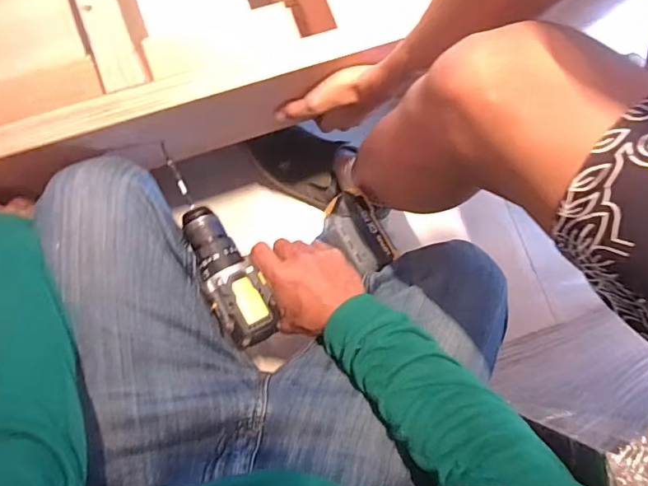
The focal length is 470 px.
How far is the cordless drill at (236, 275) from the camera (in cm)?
52.8
